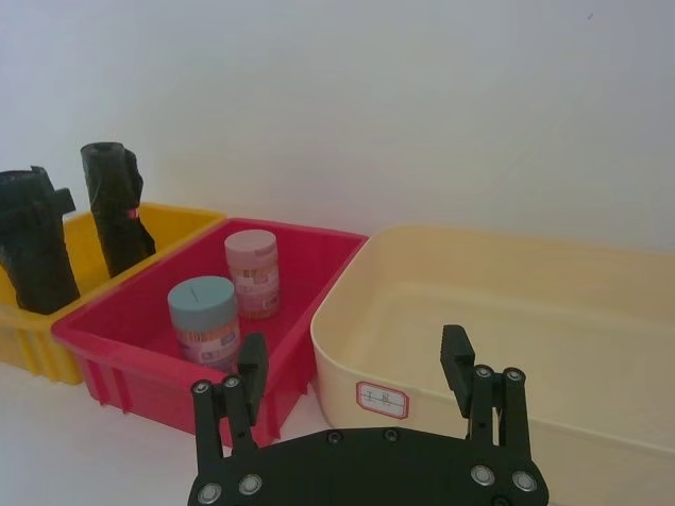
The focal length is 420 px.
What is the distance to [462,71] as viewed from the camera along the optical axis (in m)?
0.412

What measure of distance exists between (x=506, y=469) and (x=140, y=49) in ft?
1.958

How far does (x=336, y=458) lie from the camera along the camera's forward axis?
106mm

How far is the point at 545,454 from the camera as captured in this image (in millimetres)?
220

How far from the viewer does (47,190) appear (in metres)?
0.327

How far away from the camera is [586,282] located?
41.7 centimetres

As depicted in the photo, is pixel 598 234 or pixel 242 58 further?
pixel 242 58

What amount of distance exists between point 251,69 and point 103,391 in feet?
1.222

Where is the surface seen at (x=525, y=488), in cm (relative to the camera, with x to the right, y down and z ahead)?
(4.4, 5.5, 9.7)

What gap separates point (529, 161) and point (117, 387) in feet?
1.388

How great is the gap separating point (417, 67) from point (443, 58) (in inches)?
1.09

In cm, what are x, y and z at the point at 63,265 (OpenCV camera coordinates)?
(-23.2, 1.0, 35.2)

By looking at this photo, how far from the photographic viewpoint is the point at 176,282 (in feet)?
1.338

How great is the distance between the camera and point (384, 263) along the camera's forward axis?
1.487 feet

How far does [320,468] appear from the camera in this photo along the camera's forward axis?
104 mm

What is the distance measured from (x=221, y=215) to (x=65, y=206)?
17.1 centimetres

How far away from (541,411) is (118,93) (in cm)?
61.4

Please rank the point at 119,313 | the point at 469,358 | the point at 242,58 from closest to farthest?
the point at 469,358
the point at 119,313
the point at 242,58

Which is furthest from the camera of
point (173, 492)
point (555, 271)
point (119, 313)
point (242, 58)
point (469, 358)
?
point (242, 58)

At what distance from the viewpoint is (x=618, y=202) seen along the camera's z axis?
0.411 metres

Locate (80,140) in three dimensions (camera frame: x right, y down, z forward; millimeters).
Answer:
(-381, -167, 616)

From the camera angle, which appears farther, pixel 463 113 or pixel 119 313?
pixel 463 113

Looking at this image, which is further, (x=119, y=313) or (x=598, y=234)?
(x=598, y=234)
